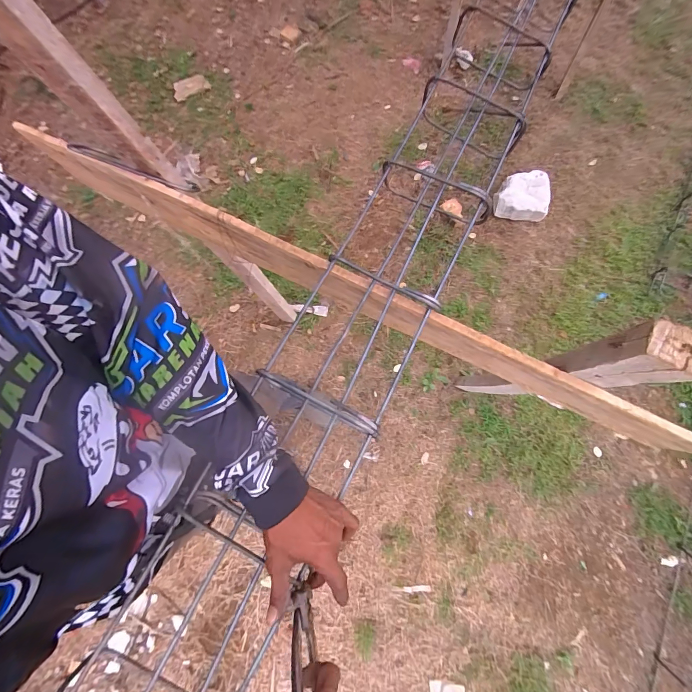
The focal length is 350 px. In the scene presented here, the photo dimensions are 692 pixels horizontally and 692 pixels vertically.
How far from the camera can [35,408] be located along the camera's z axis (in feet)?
0.80

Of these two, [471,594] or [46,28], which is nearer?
[46,28]

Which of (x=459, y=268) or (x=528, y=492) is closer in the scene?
(x=528, y=492)

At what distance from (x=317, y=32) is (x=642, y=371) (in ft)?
6.87

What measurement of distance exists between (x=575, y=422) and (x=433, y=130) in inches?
52.54

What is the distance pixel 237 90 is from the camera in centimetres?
164.2

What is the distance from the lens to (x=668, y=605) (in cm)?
101.2

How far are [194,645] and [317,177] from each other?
1699 mm

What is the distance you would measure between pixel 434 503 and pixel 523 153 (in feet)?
4.75

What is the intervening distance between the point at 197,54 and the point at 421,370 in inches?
72.23

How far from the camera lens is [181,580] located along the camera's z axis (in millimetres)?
1201

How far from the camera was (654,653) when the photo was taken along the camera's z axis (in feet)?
3.25

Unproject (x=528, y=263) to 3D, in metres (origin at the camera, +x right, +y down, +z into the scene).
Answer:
(0.738, -0.332, 1.341)

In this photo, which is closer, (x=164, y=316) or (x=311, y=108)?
(x=164, y=316)

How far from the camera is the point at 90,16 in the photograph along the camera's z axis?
1.74m

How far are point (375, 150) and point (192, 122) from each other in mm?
848

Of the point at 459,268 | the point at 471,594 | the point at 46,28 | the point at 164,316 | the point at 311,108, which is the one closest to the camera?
the point at 164,316

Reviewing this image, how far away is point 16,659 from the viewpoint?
290 millimetres

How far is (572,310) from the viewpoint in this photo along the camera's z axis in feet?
4.17

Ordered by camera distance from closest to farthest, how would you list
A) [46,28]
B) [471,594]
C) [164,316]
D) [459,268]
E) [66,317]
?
[66,317] → [164,316] → [46,28] → [471,594] → [459,268]

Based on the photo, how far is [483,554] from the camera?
1103 millimetres

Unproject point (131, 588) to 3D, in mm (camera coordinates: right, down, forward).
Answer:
(-255, 291, 462)

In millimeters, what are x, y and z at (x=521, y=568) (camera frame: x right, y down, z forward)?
(551, 689, 1088)
